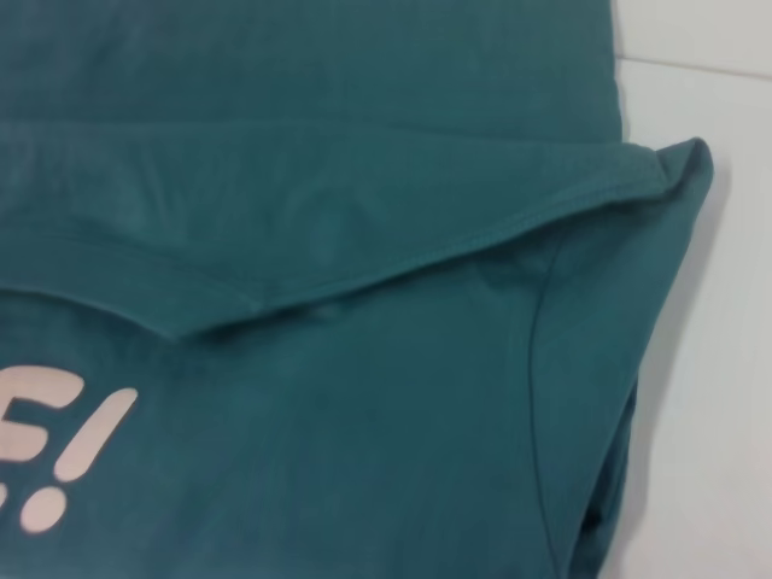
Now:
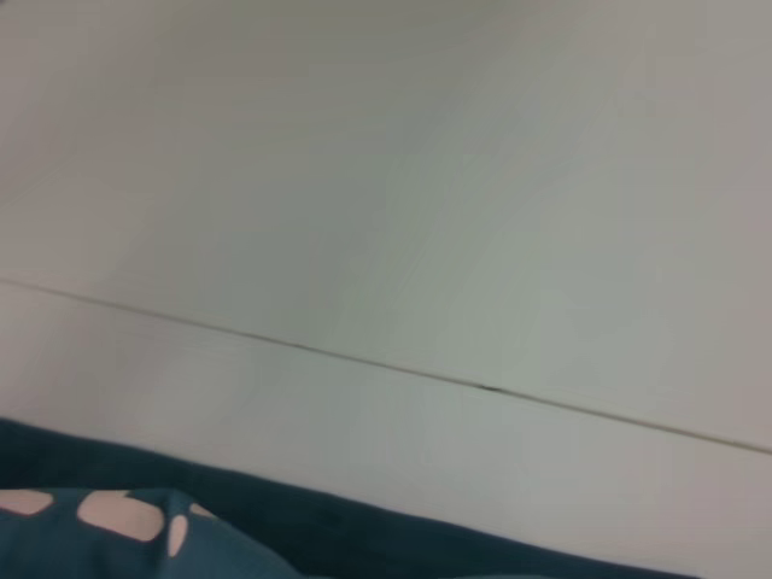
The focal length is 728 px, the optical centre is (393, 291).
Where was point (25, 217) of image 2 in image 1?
out of view
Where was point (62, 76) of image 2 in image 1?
out of view
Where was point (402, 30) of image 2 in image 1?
out of view
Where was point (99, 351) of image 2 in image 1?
out of view
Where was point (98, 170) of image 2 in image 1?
out of view
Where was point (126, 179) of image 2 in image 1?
out of view
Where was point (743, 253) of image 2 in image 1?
out of view
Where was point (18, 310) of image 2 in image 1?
out of view
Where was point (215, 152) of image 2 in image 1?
out of view
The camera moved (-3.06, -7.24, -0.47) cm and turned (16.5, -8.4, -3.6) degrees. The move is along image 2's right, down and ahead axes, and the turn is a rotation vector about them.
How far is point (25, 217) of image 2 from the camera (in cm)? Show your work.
Match in image 1: out of view, so can't triangulate
Depth: about 52.2 cm
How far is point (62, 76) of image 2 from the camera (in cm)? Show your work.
Match in image 1: out of view, so can't triangulate
Depth: about 66.8 cm
